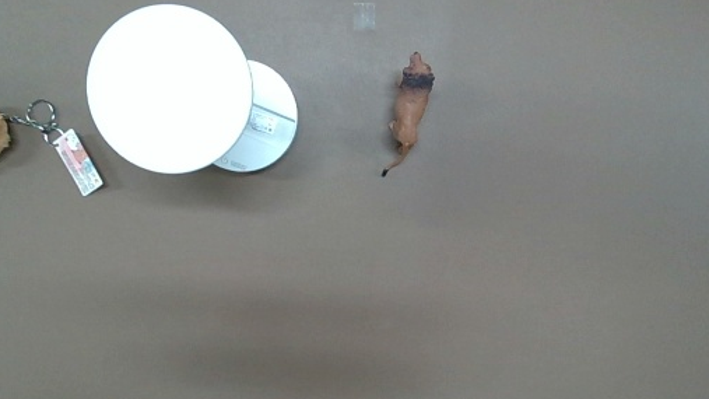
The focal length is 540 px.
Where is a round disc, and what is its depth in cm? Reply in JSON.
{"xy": [167, 87], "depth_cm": 38.2}
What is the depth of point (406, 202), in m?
0.624
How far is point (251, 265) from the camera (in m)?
0.625
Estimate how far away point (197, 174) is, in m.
0.611
